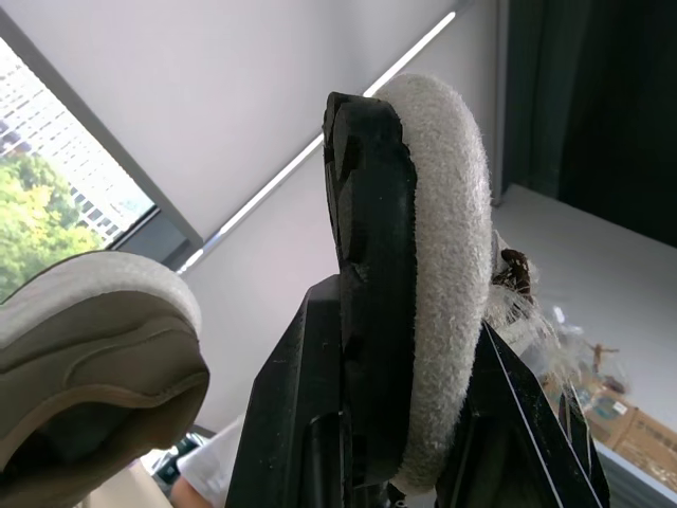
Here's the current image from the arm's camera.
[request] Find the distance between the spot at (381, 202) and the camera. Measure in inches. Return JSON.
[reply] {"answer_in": 2.5}
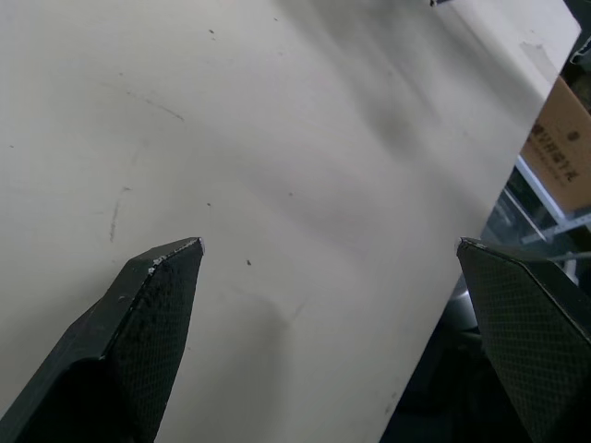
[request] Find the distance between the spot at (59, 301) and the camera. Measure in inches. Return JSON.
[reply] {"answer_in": 3.5}
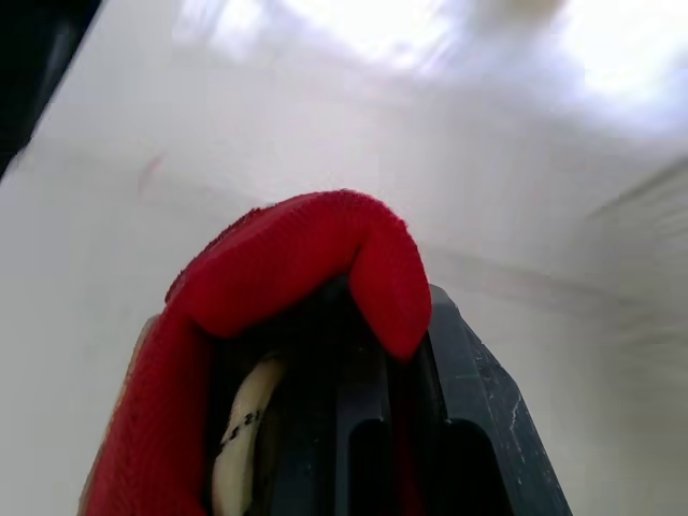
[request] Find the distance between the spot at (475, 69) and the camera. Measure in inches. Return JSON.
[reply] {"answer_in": 9.6}
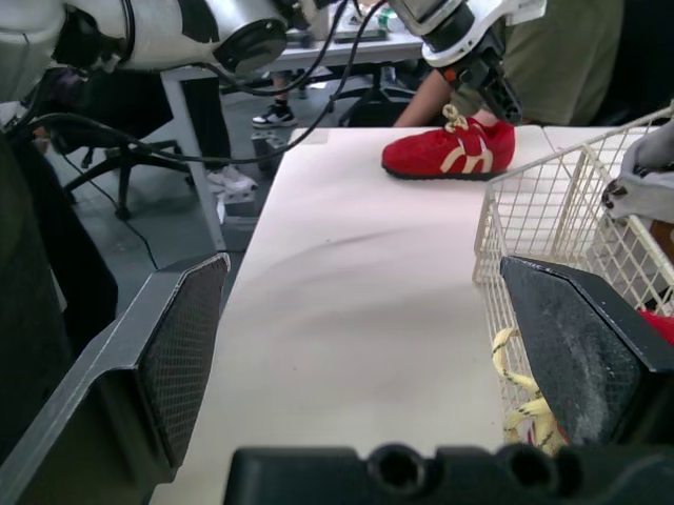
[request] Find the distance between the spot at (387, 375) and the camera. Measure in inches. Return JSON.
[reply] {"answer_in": 12.0}
